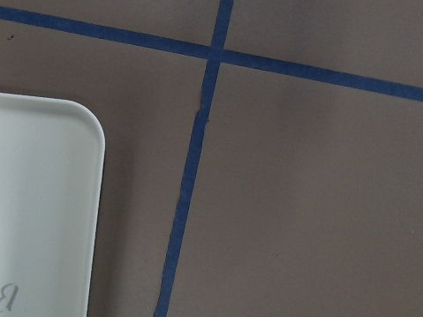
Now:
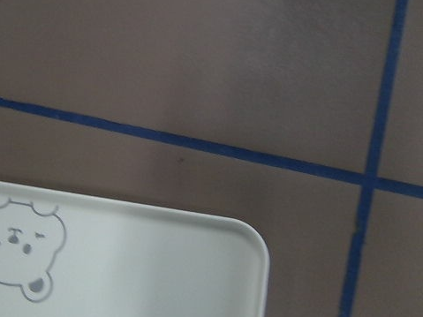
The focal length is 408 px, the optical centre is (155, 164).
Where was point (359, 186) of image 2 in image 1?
[205, 60]
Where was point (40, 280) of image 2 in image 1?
out of view
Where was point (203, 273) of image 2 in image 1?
[39, 162]
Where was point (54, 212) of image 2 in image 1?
out of view
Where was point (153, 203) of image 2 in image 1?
out of view
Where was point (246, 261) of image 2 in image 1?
[86, 147]
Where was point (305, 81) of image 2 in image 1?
out of view
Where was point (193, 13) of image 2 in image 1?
out of view
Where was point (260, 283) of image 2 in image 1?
[99, 169]
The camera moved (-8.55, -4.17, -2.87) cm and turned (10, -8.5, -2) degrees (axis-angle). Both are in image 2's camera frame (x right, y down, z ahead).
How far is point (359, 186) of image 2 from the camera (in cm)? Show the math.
Same point in image 1: (205, 60)
Lens distortion: small
Corrected for the turn = (205, 60) rotated by (-10, 8.5, 2) degrees = (268, 134)
Shift in x = 268 − 359 = -91 px
Pixels from centre = 268 − 155 = 113 px
Depth = (focal length × move right − pixels from centre × move ahead) ÷ shift = (408 × (-8.55) − 113 × (-2.87)) ÷ (-91) = (-3488.4 − (-324.31)) ÷ (-91) = -3164.09 ÷ (-91) = 34.8 cm
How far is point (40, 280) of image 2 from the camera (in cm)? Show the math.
Same point in image 1: out of view, so can't triangulate
Depth by eye ≈ 38.1 cm
